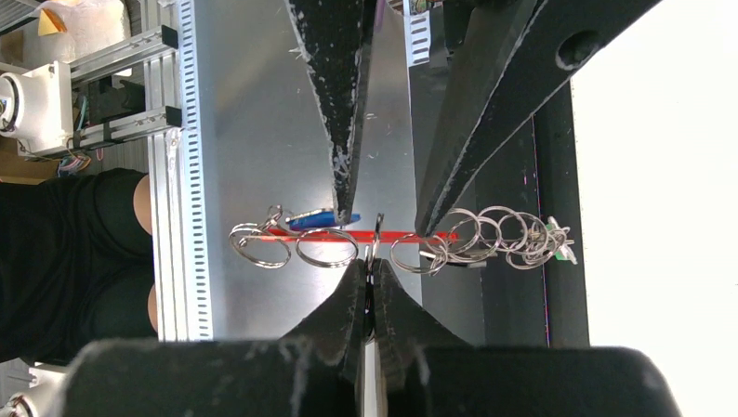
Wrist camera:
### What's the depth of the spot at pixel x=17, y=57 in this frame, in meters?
2.315m

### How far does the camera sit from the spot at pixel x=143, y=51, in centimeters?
64.5cm

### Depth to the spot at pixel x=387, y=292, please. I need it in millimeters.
106mm

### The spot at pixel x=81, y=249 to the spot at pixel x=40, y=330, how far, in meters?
0.162m

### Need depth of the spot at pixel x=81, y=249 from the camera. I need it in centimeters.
80.1cm

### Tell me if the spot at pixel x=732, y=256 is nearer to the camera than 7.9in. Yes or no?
no

